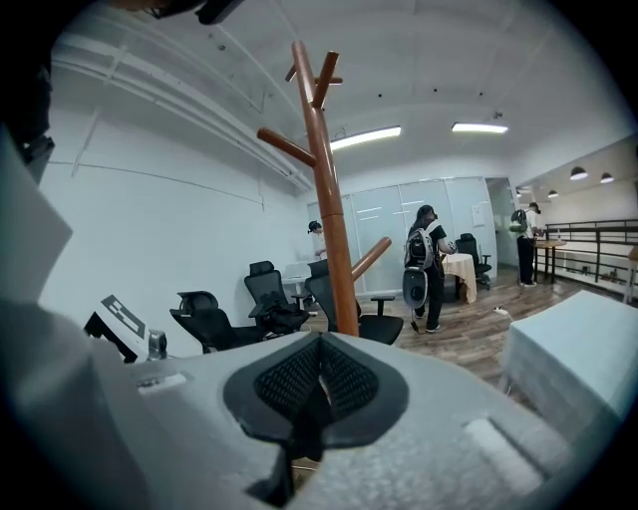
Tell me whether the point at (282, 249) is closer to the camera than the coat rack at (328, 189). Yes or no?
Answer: no
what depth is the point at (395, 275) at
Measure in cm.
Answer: 306.2
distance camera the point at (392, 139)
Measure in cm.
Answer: 267.8
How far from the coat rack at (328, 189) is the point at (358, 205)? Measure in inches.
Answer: 127.9
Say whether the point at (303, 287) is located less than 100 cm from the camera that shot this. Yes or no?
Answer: no
